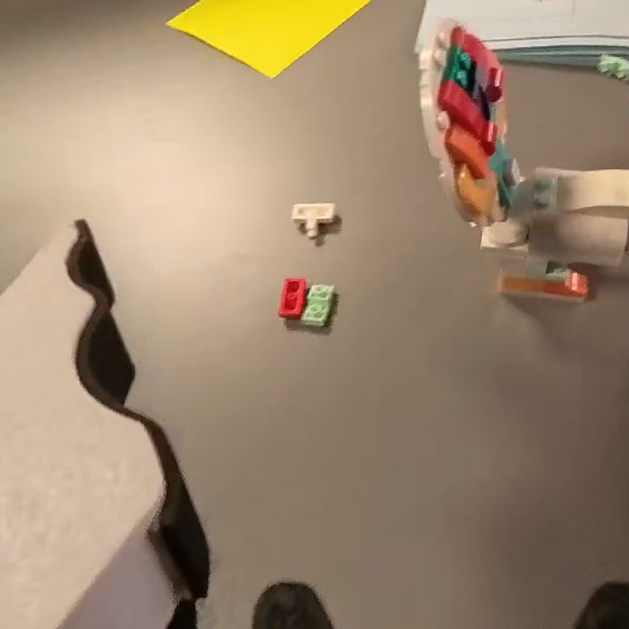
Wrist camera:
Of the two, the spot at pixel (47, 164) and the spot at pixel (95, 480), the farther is the spot at pixel (47, 164).
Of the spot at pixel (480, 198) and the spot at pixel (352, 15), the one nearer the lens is the spot at pixel (480, 198).
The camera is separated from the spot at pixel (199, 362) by ten inches.
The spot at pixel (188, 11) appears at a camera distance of fourteen inches.
